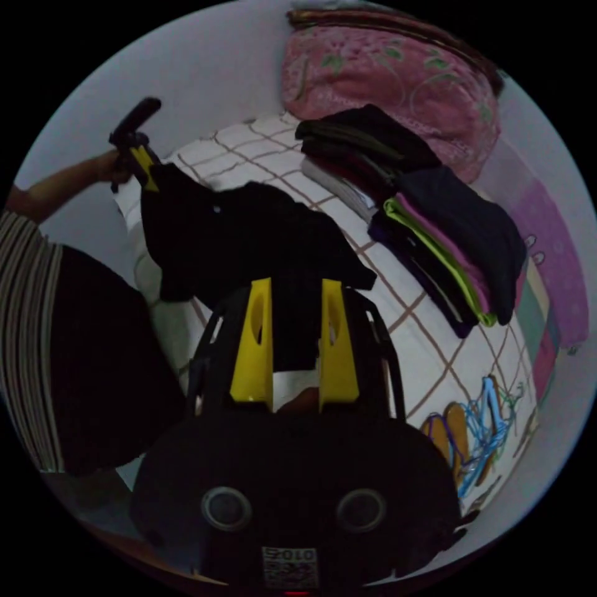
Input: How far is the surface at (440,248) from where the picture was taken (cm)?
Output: Depth: 36.2 cm.
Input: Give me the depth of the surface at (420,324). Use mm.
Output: Its depth is about 468 mm.
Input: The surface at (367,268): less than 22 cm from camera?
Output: No
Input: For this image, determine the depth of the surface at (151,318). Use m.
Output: Its depth is about 0.459 m.
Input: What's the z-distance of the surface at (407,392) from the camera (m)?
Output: Looks like 0.409 m.
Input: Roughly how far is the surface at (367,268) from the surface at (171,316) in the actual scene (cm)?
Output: The distance is about 60.8 cm.
